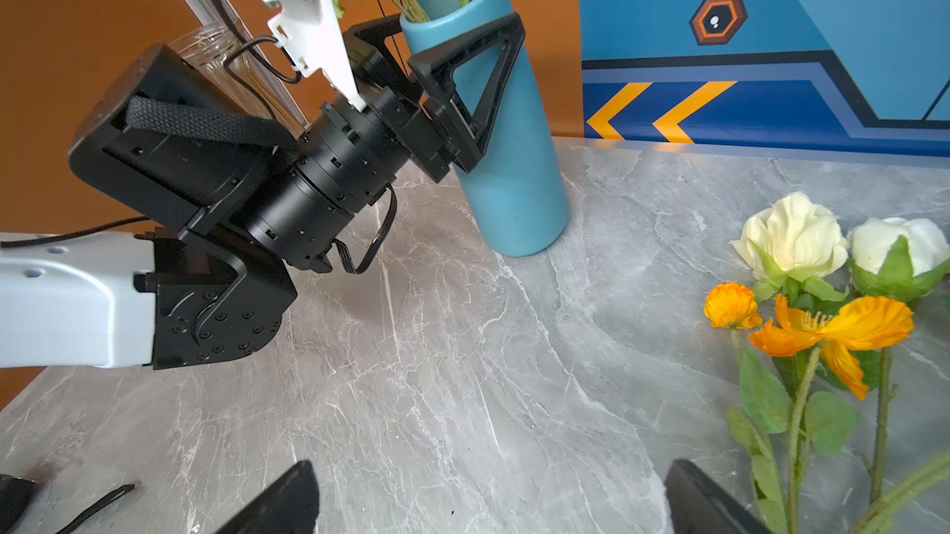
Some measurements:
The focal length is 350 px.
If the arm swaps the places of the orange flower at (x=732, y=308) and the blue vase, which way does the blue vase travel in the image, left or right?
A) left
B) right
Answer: B) right
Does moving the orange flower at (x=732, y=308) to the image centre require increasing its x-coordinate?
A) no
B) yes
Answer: A) no
